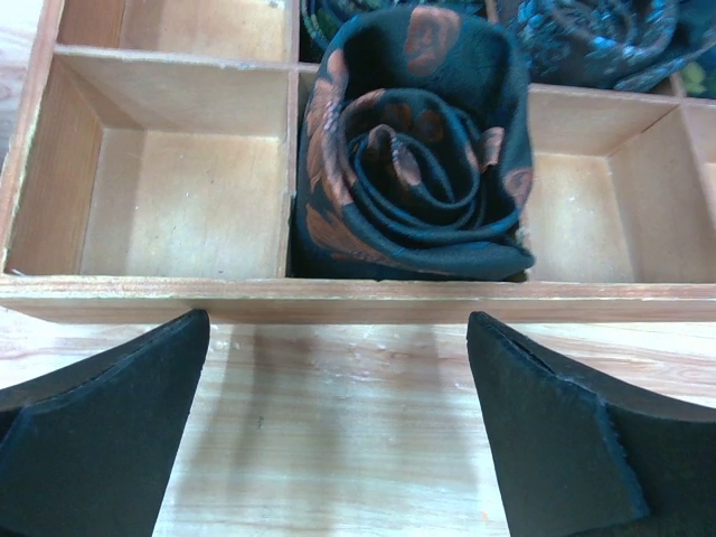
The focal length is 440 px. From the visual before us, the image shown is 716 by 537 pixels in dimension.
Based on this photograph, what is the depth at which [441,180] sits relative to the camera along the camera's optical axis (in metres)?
0.16

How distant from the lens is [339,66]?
0.393ft

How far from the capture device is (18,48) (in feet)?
0.65

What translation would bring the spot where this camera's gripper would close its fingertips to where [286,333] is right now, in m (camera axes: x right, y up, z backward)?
(-0.021, -0.009, -0.030)

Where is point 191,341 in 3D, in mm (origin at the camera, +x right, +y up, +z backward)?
(-51, -24, -136)

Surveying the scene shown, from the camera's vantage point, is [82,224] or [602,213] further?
[602,213]

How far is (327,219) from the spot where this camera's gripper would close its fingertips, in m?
0.04

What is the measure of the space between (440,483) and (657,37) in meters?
0.20

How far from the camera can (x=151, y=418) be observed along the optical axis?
0.358 ft

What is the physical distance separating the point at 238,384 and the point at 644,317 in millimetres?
176

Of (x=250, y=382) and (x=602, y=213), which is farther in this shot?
(x=602, y=213)

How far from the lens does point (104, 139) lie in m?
0.19

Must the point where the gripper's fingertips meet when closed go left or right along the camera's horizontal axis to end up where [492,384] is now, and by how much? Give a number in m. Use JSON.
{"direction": "right", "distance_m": 0.046}

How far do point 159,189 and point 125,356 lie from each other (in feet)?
0.34

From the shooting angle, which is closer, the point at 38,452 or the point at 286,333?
the point at 38,452

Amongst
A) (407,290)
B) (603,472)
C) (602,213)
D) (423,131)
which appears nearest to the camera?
(603,472)

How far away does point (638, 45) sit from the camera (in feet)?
0.61

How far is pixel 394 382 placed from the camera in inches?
7.10

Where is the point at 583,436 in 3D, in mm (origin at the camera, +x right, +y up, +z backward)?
(40, -30, -75)

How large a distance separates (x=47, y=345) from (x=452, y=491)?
167mm

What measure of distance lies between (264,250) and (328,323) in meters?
0.04

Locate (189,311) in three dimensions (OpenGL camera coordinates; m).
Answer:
(-0.055, -0.015, -0.145)

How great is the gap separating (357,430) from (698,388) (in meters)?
0.16

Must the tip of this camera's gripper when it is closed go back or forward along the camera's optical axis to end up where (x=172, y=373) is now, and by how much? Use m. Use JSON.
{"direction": "back", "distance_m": 0.027}

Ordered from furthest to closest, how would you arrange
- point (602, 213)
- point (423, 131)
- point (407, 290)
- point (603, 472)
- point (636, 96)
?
point (602, 213) > point (636, 96) > point (423, 131) > point (407, 290) > point (603, 472)

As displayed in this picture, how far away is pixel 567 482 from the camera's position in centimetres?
8.1

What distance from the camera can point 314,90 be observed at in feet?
0.40
